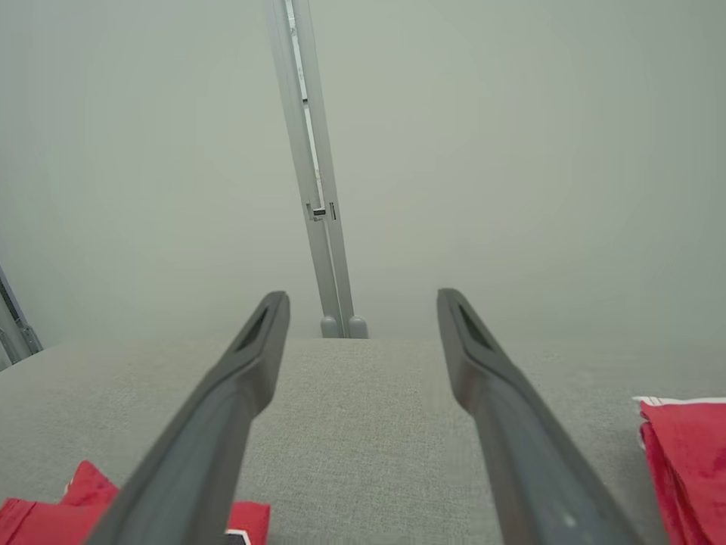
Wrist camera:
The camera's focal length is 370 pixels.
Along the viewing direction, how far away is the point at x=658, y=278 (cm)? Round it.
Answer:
68
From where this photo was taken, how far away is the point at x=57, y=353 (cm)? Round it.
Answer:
60
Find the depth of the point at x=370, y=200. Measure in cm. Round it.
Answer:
74
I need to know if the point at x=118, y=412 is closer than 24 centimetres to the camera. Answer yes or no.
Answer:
no
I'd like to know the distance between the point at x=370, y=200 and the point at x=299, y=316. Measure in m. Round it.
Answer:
0.33
